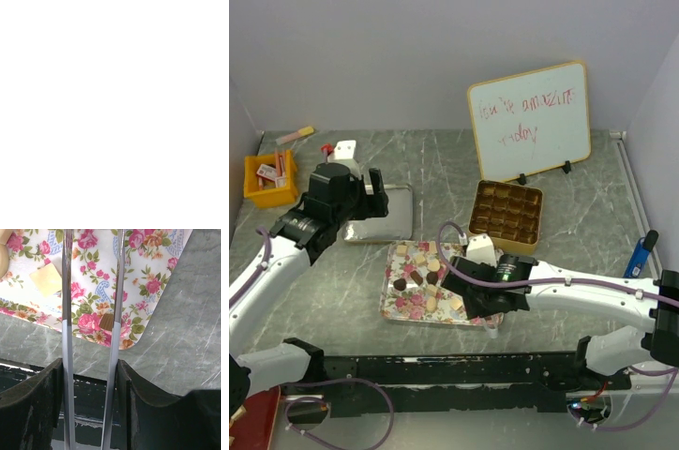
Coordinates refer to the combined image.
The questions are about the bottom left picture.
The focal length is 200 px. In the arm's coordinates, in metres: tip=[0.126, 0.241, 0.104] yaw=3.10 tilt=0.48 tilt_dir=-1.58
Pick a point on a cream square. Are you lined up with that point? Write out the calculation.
Cream square: at (45, 279)
Spot straight below the gripper: (95, 324)
Gap right in the image: about -0.049 m
Gap up in the image: about 0.053 m
Image right, in the arm's axes = (cos(yaw), sin(yaw)) = (cos(3.10), sin(3.10)) = (-0.999, 0.042)
Image up, in the arm's axes = (-sin(yaw), cos(yaw)) = (-0.042, -0.999)
Move = gap right * image right + gap up * image up = -0.049 * (-0.999, 0.042) + 0.053 * (-0.042, -0.999) = (0.047, -0.055) m
Target = tip + move = (0.126, 0.241) + (0.047, -0.055) = (0.173, 0.186) m
Distance to move = sqrt(0.047^2 + (-0.055)^2) = 0.072 m
Lined up (within 0.02 m)? 0.072 >= 0.02, so no
